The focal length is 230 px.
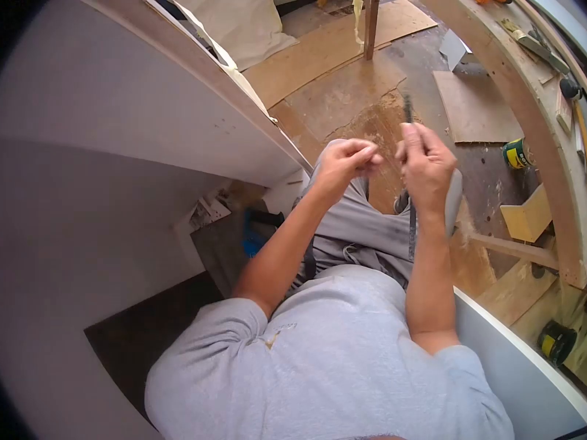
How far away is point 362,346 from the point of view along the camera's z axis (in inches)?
9.42

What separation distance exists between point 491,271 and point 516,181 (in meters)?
0.559

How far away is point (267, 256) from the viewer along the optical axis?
1.384 ft

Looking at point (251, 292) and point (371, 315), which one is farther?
point (251, 292)

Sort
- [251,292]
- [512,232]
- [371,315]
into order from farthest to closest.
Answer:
[512,232] → [251,292] → [371,315]

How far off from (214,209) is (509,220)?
1452mm

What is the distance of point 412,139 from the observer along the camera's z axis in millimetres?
282

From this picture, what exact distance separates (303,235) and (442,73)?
1.297 m

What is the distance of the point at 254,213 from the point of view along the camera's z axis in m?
0.731

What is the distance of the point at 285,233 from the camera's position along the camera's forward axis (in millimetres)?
415

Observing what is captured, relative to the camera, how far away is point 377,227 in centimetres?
53.9

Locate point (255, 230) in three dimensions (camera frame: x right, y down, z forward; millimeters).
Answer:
(-124, 33, 735)

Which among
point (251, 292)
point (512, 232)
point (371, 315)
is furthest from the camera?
point (512, 232)

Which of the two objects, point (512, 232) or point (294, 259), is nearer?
point (294, 259)

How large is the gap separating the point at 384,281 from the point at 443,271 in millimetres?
156

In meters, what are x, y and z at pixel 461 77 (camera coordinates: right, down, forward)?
(0.977, -0.878, 0.864)

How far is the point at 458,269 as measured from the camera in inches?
36.86

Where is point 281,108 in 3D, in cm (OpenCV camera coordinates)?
(-7.5, -61.0, 113.3)

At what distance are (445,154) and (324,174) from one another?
0.672 ft

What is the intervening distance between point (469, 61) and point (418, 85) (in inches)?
20.74

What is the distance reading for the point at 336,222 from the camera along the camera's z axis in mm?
563

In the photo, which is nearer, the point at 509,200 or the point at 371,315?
the point at 371,315

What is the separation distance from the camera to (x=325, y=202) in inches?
15.57
